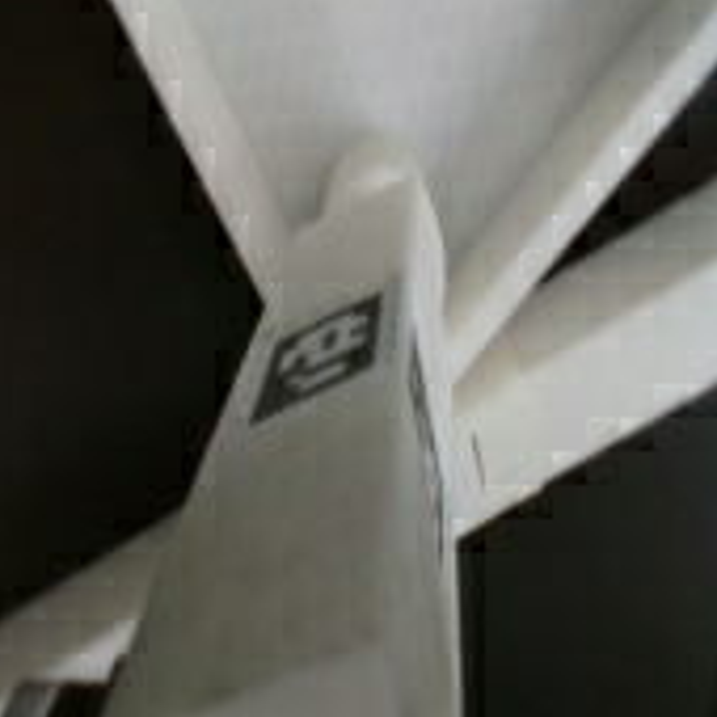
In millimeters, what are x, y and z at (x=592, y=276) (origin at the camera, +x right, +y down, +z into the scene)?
(69, -14, 193)

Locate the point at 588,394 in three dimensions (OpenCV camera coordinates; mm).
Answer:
(62, 5, 178)

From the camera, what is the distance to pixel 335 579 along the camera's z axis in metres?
0.07

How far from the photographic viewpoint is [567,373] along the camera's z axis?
0.18 metres

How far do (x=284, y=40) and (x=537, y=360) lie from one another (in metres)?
0.08

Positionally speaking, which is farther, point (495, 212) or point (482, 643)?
point (482, 643)

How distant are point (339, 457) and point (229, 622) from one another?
0.79 inches

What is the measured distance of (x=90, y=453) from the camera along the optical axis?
20.9 centimetres

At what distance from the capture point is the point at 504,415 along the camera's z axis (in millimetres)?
179

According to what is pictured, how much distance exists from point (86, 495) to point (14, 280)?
4.2 centimetres

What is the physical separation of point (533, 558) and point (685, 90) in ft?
0.33

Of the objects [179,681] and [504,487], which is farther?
[504,487]

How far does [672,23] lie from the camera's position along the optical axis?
16.7cm

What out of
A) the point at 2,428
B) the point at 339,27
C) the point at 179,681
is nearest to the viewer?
the point at 179,681

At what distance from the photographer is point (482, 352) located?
19.1cm

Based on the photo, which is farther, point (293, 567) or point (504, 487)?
point (504, 487)

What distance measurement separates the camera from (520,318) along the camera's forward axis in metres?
0.20

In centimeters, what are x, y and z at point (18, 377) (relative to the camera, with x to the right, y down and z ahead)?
(-10.0, 0.3, 20.3)

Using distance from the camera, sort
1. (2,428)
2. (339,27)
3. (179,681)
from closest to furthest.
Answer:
(179,681) → (339,27) → (2,428)

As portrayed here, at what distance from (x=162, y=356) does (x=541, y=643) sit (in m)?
0.14

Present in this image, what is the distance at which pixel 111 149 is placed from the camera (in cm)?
19.0

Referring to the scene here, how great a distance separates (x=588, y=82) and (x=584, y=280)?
0.03 m

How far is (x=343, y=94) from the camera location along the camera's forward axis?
7.28 inches
